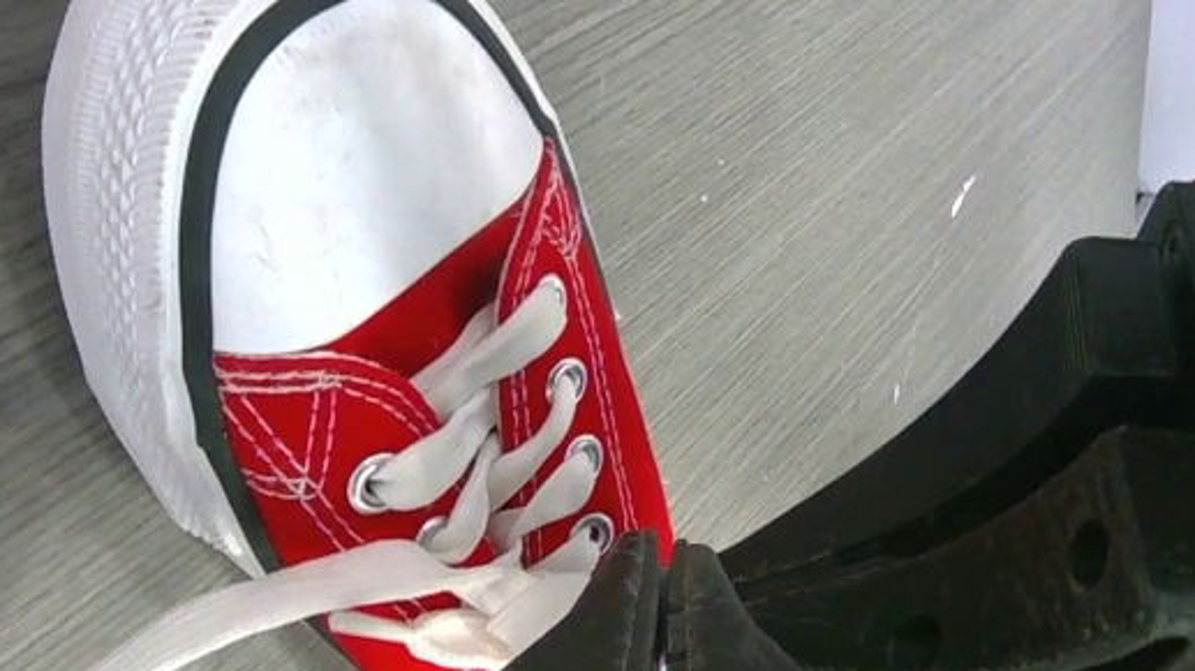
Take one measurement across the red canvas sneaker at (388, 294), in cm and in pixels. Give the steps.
Physical size ~ 8.8 cm
Opposite edges: (66, 301), (604, 290)
Apparent size = sqrt((604 - 66)**2 + (301 - 290)**2) = 538 px
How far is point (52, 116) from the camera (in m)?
0.12
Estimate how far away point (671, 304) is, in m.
0.27
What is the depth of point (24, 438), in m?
0.15
